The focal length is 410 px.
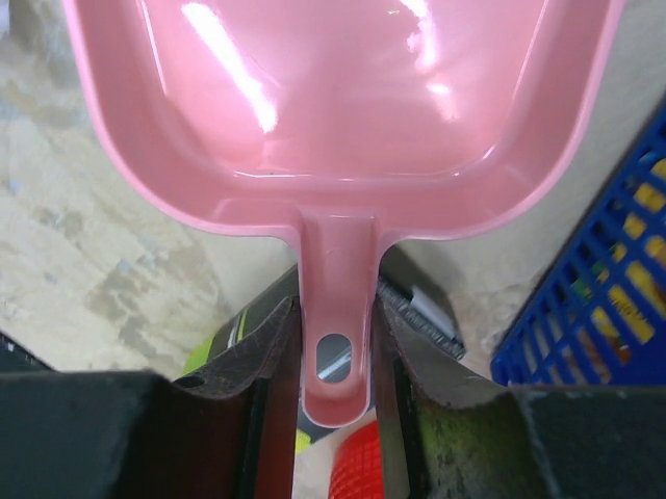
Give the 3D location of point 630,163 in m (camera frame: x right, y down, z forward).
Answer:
(0.159, -0.051, 0.223)

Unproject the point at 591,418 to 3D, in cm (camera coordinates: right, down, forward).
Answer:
(2.0, 1.3, 3.2)

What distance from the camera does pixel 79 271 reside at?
273mm

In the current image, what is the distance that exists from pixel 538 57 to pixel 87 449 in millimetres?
142

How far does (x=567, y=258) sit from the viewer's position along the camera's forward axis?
0.257 meters

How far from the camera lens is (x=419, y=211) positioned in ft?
0.435

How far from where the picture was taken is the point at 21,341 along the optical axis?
30.8 cm

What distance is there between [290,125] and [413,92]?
0.134 feet

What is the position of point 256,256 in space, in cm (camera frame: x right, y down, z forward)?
(-5.6, 0.0, 26.9)

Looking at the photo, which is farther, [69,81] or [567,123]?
[69,81]

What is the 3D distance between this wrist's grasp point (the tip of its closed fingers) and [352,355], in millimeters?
20

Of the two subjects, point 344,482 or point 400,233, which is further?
point 344,482

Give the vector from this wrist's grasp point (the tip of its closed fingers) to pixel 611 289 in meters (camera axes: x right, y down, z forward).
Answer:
(0.145, 0.000, 0.067)

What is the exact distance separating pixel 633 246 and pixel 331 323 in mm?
166

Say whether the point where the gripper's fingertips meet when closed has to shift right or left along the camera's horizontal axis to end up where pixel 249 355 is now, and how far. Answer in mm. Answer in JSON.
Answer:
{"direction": "left", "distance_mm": 19}

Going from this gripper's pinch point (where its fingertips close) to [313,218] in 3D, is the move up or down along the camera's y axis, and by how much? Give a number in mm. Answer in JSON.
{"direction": "up", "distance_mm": 30}

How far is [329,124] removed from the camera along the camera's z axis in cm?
13.5

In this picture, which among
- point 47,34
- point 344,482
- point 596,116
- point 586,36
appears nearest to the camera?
point 586,36

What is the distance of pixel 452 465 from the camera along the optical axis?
0.176 feet

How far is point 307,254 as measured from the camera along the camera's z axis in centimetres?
13.1

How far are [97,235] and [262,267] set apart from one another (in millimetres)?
106

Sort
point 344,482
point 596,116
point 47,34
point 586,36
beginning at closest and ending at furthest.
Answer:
point 586,36, point 47,34, point 596,116, point 344,482

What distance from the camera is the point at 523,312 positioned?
302mm

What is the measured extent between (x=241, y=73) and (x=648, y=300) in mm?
203

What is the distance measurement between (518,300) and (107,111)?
27.6 centimetres

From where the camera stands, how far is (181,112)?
13.2 cm

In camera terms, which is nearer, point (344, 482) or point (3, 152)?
point (3, 152)
